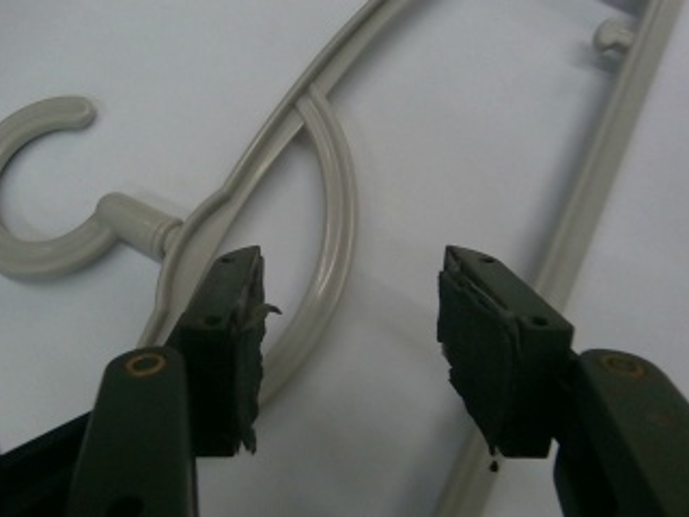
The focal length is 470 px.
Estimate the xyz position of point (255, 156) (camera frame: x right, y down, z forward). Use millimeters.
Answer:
(-29, -33, 148)

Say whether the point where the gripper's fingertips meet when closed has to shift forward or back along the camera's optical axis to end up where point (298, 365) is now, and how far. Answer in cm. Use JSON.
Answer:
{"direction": "forward", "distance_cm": 2.1}

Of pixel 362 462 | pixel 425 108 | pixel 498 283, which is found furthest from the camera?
pixel 425 108

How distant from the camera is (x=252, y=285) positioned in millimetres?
91

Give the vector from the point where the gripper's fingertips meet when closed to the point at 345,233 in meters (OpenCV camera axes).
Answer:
(-0.001, -0.014, 0.031)

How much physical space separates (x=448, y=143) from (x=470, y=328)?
8.1cm

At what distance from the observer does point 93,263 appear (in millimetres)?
145

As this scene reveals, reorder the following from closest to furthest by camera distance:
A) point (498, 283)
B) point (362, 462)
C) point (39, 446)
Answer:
1. point (39, 446)
2. point (498, 283)
3. point (362, 462)

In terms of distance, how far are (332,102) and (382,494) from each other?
0.394 feet

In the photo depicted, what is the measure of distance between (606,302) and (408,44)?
0.103 m

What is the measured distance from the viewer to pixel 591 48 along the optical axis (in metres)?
0.157

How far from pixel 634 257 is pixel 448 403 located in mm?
69

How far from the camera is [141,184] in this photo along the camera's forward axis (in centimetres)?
15.1

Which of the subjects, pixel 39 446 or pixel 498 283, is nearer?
pixel 39 446

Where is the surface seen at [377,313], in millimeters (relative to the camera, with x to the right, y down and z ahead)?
(10, 16, 139)

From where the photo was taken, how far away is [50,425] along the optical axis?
134mm

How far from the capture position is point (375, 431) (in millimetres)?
132

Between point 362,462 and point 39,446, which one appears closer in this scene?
point 39,446

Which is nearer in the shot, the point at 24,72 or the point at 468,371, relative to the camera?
the point at 468,371

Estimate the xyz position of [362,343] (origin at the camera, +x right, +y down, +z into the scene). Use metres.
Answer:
(0.005, 0.025, 0.137)

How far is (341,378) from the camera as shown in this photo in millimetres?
135

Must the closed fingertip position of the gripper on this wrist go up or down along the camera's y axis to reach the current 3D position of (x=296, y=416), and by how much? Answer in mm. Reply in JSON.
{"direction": "down", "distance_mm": 39}

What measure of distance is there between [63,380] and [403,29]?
159mm

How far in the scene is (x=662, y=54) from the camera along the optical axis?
15.5 centimetres

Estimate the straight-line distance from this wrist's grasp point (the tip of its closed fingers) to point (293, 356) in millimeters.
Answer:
35

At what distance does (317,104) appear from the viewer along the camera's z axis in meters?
0.152

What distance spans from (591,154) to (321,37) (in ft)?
0.311
